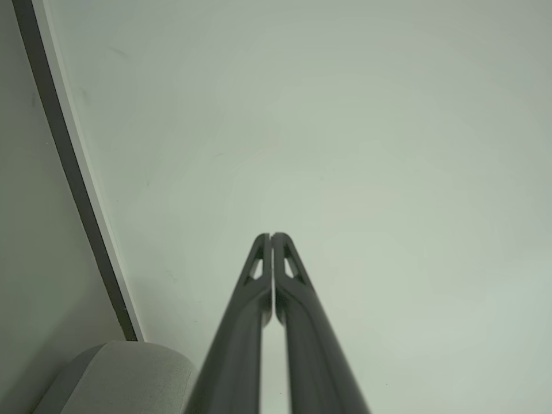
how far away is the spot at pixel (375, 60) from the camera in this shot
560 millimeters

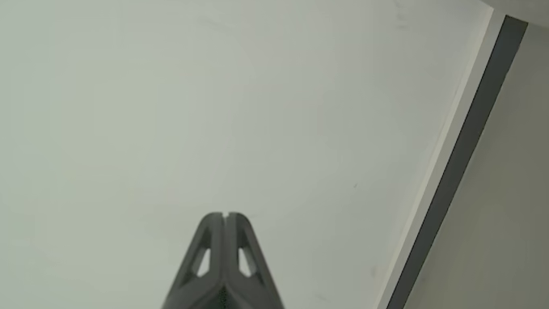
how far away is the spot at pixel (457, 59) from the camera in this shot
673 millimeters

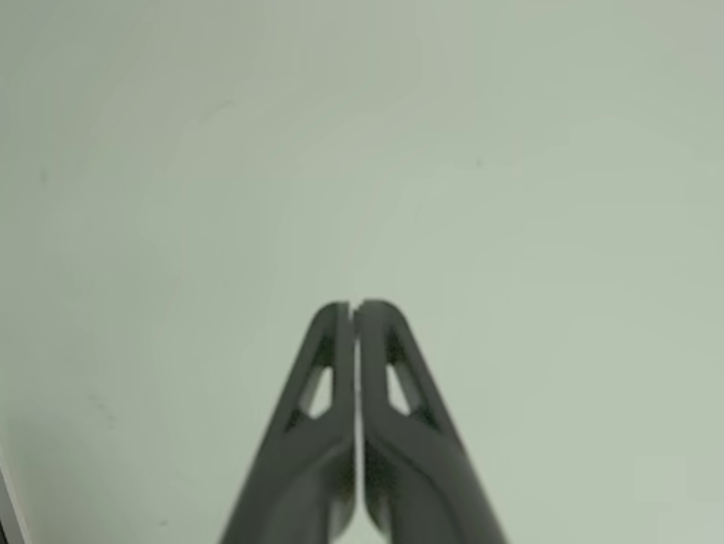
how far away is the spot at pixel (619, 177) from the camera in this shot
671 millimeters

